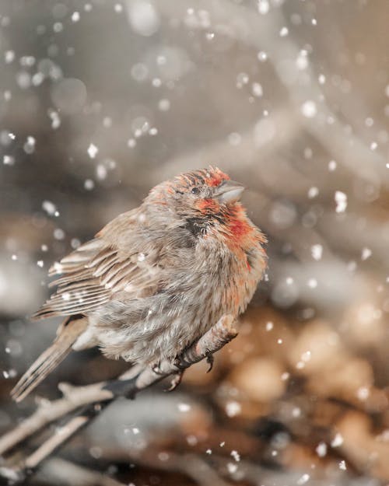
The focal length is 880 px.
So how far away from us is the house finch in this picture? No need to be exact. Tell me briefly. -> Measured from the camera, the house finch is 35 cm away.
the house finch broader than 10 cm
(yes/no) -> No.
